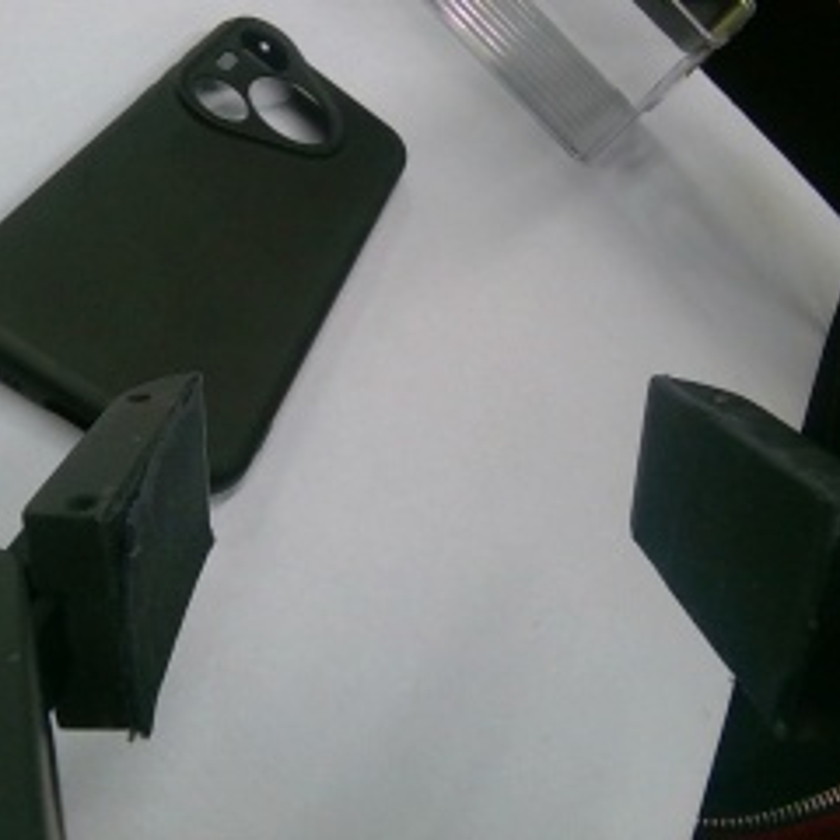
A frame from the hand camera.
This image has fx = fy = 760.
From the image, the width of the black phone case at pixel <162, 271> is estimated at 75 millimeters.
Along the camera's viewing axis, the black phone case at pixel <162, 271> is 189 millimeters out.
